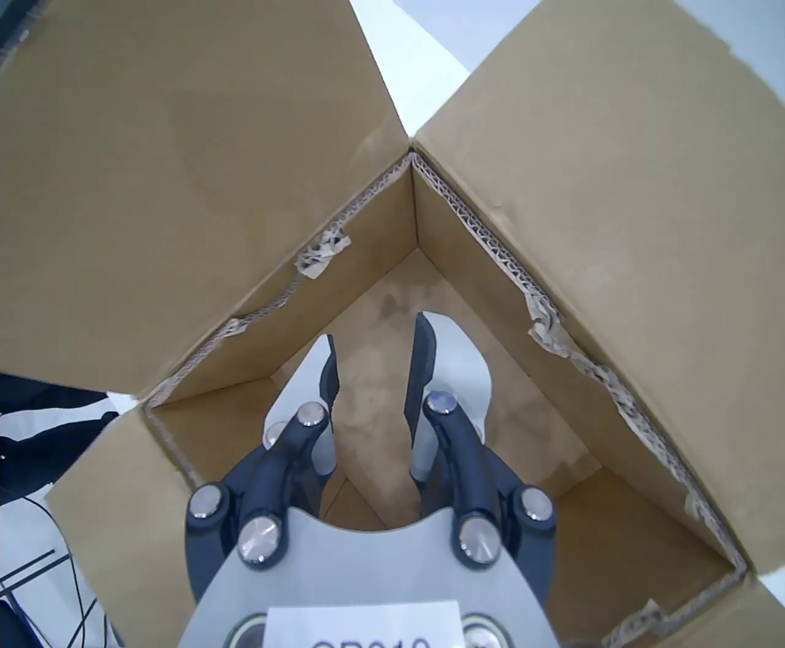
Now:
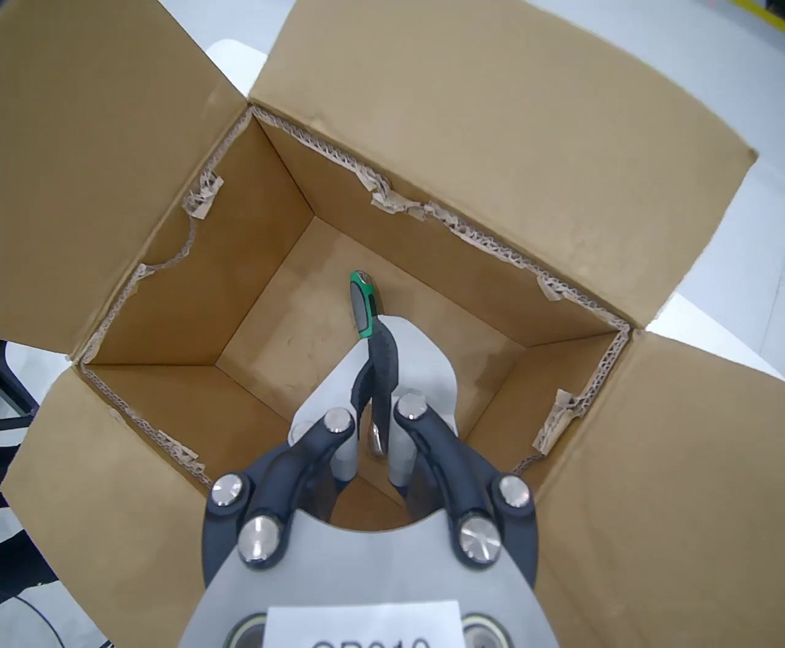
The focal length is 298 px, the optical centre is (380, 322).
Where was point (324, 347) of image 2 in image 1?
[388, 396]
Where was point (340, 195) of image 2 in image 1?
[475, 277]
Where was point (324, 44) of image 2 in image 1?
[547, 105]
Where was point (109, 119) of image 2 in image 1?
[233, 159]
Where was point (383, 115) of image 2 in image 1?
[597, 243]
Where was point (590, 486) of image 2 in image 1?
out of view
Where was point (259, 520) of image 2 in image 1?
on the gripper
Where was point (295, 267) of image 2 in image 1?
[379, 299]
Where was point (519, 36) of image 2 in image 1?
out of view
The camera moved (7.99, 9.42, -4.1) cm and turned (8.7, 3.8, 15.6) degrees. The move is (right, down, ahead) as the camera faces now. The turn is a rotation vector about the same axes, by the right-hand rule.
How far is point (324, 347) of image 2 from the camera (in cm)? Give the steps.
Match in image 1: (388, 396)
Lens distortion: small
Corrected for the turn = (388, 396) rotated by (-8.7, -3.8, -15.6) degrees = (395, 443)
Shift in y = 443 - 347 = 96 px
Pixels from centre = 443 - 322 = 121 px
Depth = (focal length * move down - pixels from centre * move ahead) / shift = (298 * 9.42 - 121 * (-4.1)) / 96 = (2807.16 - (-496.1)) / 96 = 3303.26 / 96 = 34.4 cm
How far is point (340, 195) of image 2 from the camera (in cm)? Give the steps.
Match in image 1: (475, 277)
Lens distortion: small
Corrected for the turn = (475, 277) rotated by (-8.7, -3.8, -15.6) degrees = (443, 302)
Shift in y = 302 - 195 = 107 px
Pixels from centre = 302 - 322 = -20 px
Depth = (focal length * move down - pixels from centre * move ahead) / shift = (298 * 9.42 - (-20) * (-4.1)) / 107 = (2807.16 - 82) / 107 = 2725.16 / 107 = 25.5 cm
